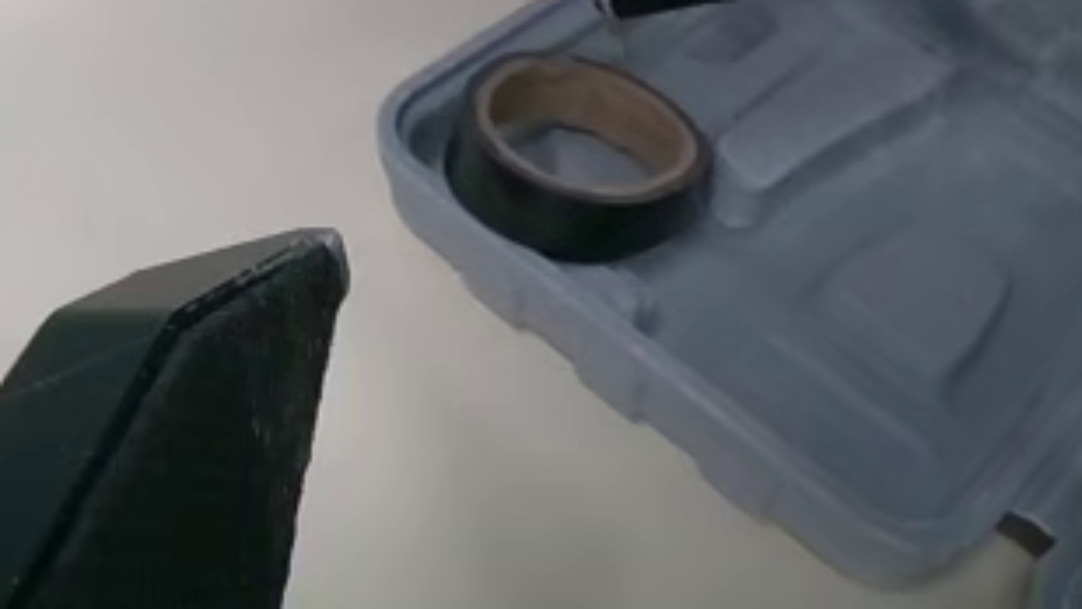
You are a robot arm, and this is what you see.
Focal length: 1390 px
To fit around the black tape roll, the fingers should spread 4 centimetres.
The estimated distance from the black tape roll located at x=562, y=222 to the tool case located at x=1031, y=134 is 10 centimetres.
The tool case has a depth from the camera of 27 centimetres.
